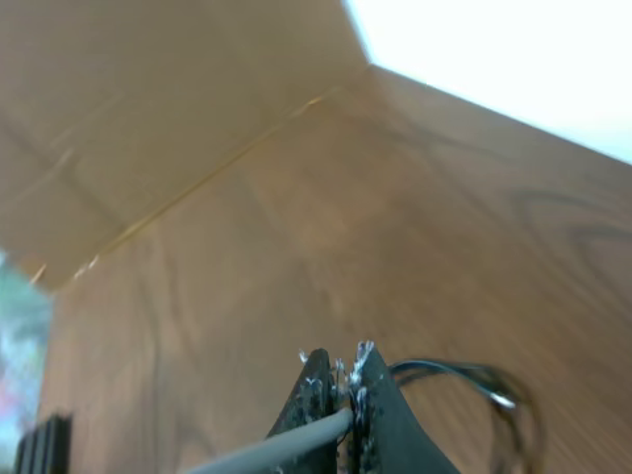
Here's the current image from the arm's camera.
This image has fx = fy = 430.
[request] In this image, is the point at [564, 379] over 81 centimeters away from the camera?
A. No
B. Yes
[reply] A
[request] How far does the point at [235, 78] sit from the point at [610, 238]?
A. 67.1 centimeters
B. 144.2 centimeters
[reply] A
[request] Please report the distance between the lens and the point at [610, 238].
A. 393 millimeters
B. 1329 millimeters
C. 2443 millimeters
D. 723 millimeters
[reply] A
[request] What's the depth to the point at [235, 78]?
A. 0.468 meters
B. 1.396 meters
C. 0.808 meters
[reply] C
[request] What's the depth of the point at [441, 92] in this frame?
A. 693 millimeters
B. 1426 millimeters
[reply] A
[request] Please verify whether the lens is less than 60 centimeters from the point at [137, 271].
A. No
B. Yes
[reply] A
